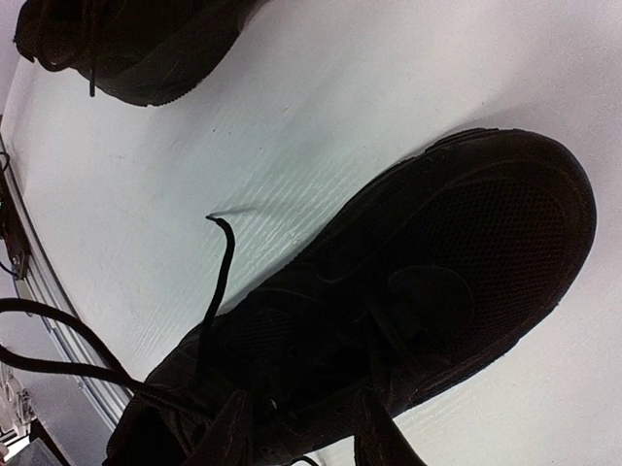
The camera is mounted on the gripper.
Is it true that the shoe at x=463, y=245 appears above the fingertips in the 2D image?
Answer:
Yes.
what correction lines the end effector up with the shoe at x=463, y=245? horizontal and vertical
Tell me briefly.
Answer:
0.046 m right and 0.043 m up, roughly.
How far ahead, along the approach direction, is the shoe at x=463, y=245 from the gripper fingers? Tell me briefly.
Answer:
Estimated 0.021 m.
